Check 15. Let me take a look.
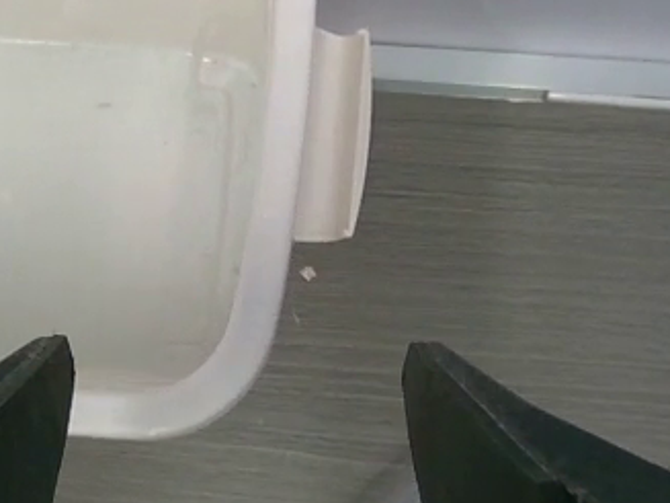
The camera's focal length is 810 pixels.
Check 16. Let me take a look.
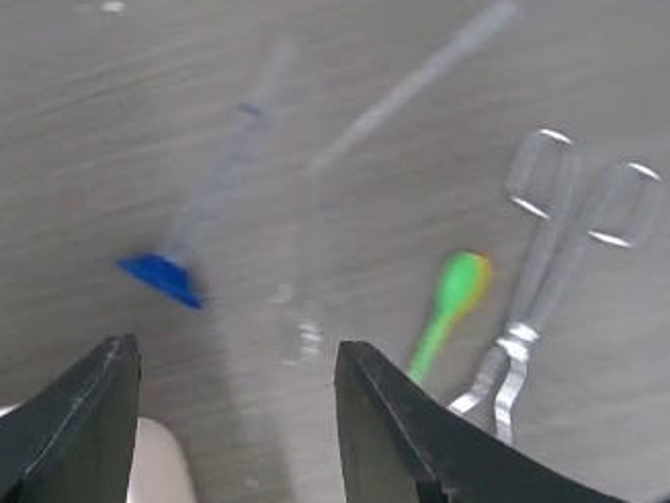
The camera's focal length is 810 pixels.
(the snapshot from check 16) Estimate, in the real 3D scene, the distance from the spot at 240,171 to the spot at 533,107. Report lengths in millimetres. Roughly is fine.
175 millimeters.
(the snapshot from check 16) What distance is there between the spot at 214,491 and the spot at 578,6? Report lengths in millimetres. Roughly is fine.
355 millimeters.
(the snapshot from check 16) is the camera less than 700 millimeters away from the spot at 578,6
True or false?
True.
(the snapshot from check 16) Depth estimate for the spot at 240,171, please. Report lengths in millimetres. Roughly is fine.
485 millimeters.
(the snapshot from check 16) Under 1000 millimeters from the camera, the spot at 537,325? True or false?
True.
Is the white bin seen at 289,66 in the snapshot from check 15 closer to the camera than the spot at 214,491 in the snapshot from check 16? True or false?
True.
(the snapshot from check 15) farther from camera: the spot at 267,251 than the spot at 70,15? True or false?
False.
